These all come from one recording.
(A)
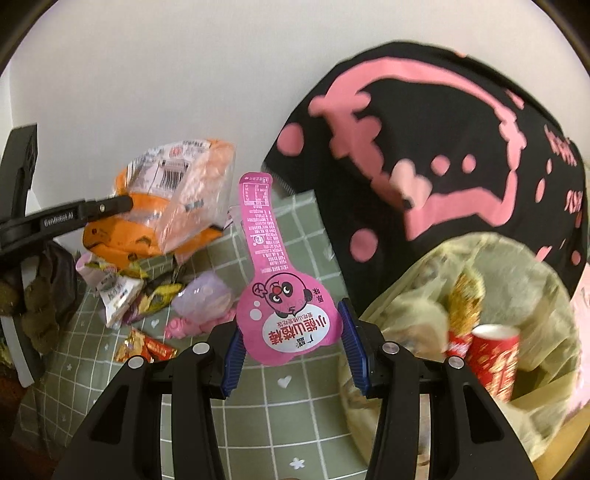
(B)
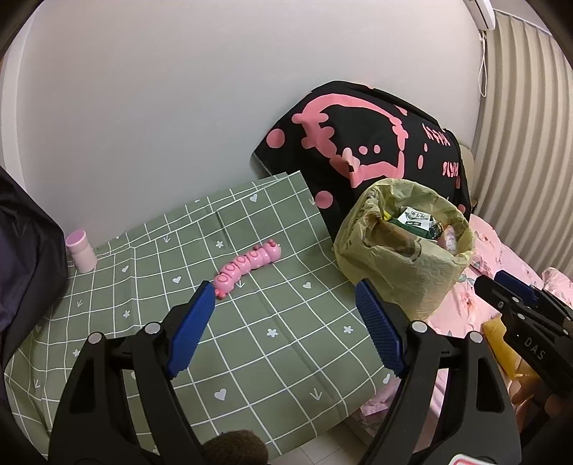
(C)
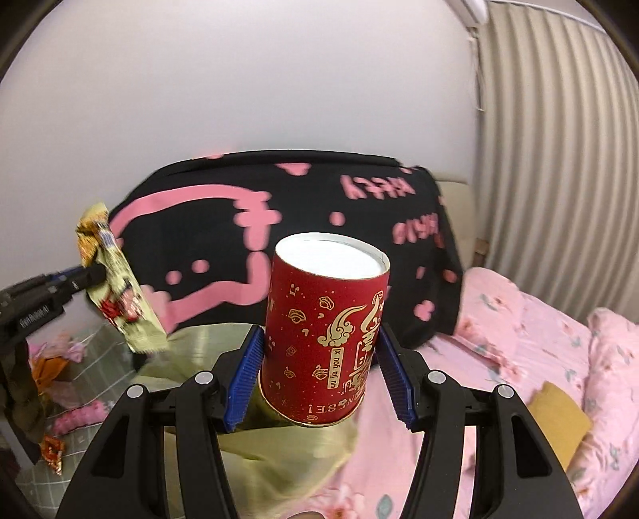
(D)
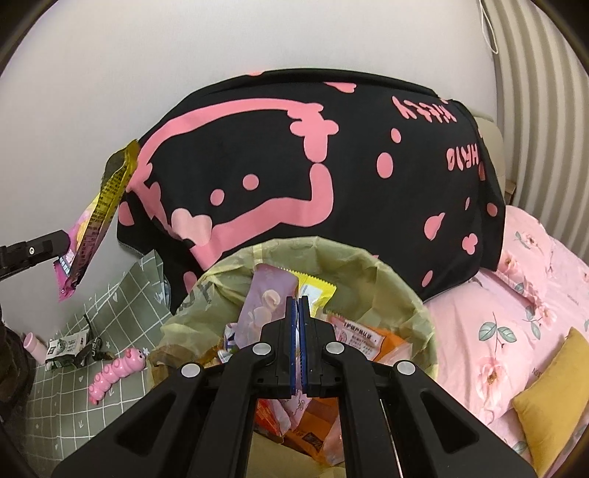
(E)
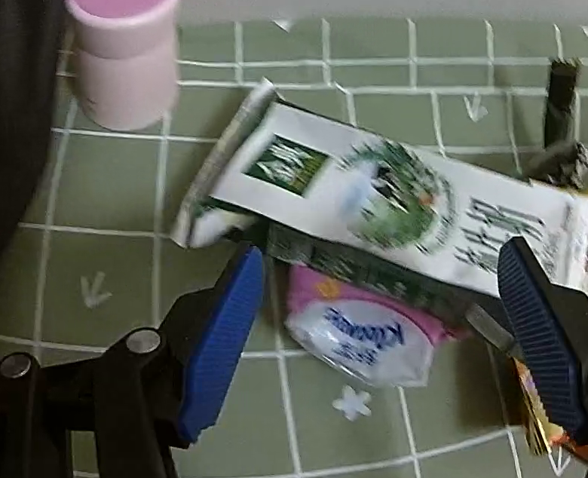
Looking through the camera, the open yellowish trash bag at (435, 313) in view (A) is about 13 centimetres away.
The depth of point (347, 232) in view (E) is 16 centimetres.
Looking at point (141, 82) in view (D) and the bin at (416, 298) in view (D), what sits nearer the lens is the bin at (416, 298) in view (D).
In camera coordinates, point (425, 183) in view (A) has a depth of 20 centimetres.
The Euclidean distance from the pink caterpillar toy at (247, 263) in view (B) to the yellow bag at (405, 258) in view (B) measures 24 centimetres.
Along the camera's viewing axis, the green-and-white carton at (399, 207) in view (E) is 16 centimetres out.
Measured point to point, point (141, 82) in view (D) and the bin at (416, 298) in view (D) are 44 centimetres apart.
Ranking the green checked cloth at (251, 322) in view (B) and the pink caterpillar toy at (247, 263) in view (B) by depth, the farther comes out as the pink caterpillar toy.
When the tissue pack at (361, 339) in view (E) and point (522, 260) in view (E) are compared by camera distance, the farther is the tissue pack at (361, 339) in view (E).
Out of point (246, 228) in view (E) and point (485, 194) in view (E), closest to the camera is point (485, 194) in view (E).
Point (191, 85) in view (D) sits 26 centimetres from the camera.
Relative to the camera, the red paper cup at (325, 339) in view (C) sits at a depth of 9 centimetres.
